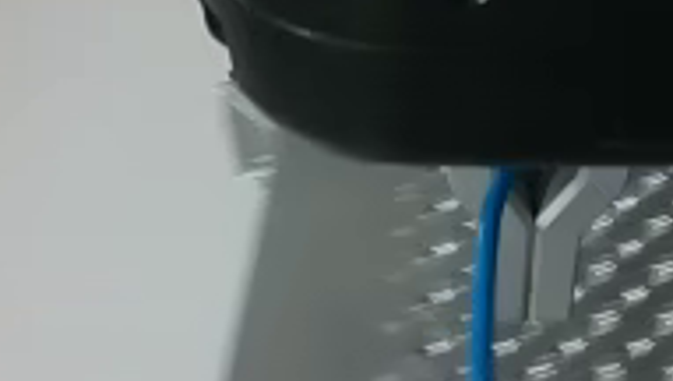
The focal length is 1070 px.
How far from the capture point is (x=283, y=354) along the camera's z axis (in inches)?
12.75

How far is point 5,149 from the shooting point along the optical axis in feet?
1.468

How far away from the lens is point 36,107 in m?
0.471

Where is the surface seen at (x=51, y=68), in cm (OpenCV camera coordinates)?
(-12.6, -5.4, 49.7)

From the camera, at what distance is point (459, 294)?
1.087 ft

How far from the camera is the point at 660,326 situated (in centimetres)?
31.5

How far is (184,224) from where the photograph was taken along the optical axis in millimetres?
387

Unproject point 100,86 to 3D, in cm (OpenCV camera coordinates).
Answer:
(-10.1, -4.4, 47.7)

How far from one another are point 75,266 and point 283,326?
3.55 inches

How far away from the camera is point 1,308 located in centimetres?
37.2

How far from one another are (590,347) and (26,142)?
252mm

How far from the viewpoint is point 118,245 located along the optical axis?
38.6 cm

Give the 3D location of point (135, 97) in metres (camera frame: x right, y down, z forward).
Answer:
(-0.084, -0.039, 0.464)

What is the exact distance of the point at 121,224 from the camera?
396mm
